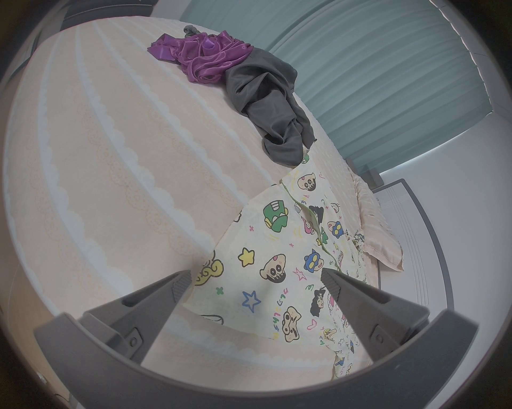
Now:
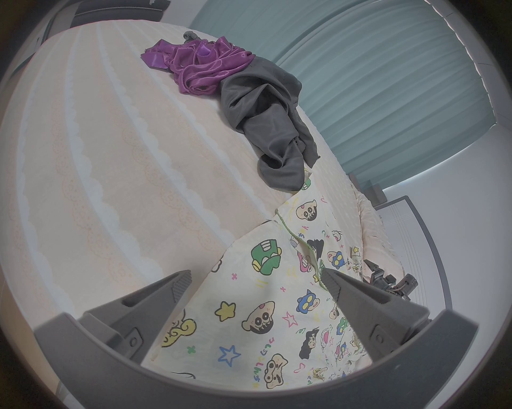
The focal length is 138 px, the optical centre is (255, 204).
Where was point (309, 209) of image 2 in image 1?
[308, 181]
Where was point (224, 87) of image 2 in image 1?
[230, 76]
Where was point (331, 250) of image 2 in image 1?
[331, 221]
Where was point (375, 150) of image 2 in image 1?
[371, 134]
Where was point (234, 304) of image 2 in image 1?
[253, 251]
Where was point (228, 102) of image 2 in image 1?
[234, 89]
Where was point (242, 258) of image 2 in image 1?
[256, 214]
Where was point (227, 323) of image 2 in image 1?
[248, 269]
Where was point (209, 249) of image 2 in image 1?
[230, 205]
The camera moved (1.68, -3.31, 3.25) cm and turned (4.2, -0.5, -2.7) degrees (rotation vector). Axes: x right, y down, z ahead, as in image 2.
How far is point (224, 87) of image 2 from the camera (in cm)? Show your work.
In image 1: (230, 76)
Lens distortion: too large to triangulate
Depth ≈ 17.9 cm
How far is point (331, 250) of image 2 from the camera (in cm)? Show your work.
In image 1: (331, 221)
Lens distortion: too large to triangulate
Depth ≈ 28.1 cm
